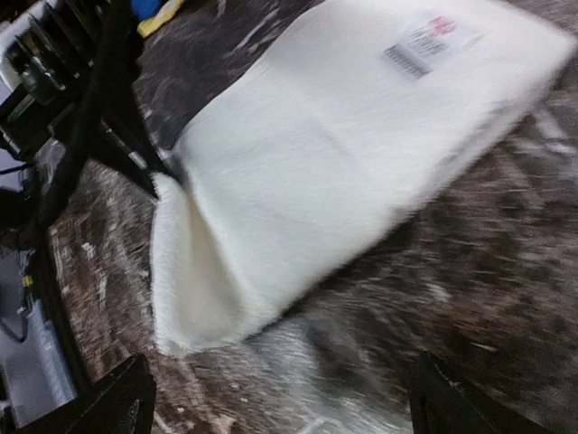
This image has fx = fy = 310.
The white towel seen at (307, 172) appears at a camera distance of 14 cm.
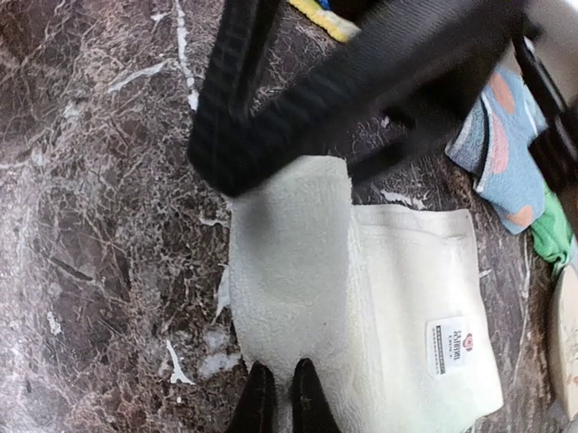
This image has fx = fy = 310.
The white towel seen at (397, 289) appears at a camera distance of 14 cm.
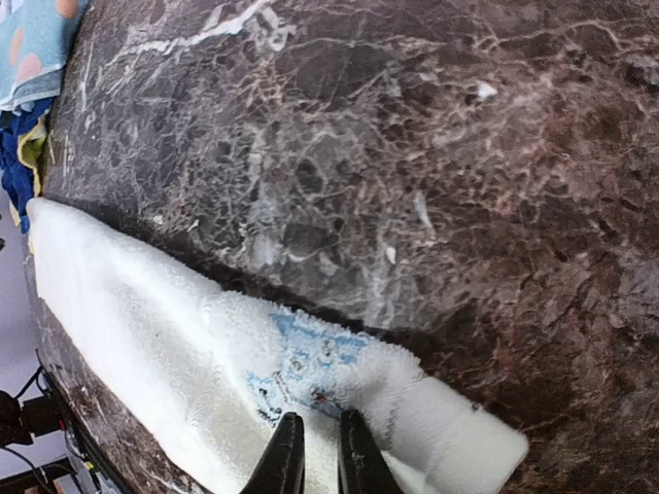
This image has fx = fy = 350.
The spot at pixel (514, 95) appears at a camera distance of 6 cm.
